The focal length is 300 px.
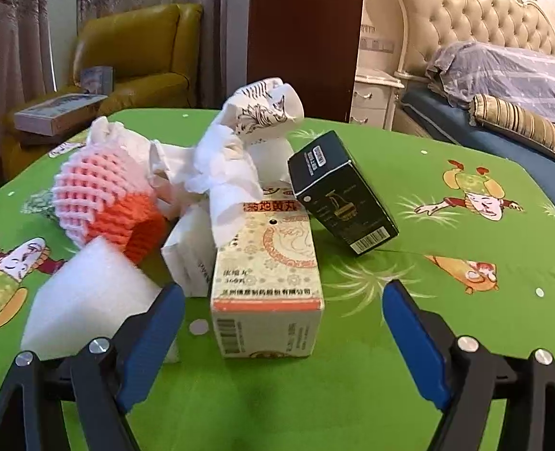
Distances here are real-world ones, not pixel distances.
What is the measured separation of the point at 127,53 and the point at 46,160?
49.16 inches

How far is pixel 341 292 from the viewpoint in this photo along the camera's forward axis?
7.63 inches

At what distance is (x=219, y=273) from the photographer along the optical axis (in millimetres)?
140

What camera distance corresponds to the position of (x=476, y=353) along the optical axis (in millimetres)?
65

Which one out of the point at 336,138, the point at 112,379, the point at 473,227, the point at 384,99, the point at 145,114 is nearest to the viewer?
the point at 112,379

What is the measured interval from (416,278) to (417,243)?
0.137 feet

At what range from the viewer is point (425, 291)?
0.191 meters

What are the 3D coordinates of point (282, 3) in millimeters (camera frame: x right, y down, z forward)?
(8, -520, 550)

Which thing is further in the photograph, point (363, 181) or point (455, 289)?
point (455, 289)

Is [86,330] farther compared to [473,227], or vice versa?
[473,227]

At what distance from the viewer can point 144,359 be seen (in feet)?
0.254

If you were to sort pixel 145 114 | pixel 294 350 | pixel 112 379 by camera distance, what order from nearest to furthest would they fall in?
pixel 112 379, pixel 294 350, pixel 145 114

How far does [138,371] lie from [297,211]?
0.424 feet

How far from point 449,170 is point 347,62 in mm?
438

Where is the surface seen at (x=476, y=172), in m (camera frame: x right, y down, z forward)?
(0.283, -0.071, 0.346)

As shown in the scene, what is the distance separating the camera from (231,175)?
0.166m

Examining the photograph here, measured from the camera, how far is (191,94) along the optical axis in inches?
57.23

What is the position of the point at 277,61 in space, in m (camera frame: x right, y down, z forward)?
(-0.003, -0.400, 0.646)

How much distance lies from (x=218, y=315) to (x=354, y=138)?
35.5 centimetres

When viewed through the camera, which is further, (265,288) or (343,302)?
(343,302)

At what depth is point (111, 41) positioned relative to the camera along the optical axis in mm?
1176

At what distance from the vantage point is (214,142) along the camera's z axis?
7.03 inches

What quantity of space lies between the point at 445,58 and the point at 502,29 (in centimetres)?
75.3
